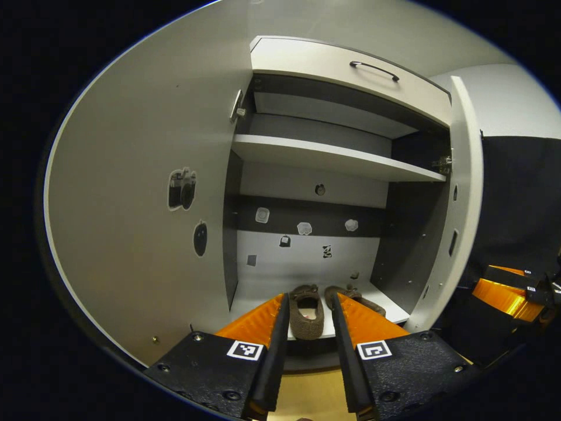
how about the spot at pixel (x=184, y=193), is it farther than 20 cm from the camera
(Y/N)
N.

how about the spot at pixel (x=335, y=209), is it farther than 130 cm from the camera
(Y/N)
N.

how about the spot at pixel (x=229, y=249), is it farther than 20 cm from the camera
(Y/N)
Y.

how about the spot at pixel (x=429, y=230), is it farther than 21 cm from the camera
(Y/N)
Y.

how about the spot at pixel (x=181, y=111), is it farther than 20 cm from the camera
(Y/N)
N.

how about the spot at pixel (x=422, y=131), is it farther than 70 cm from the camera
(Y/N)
N.

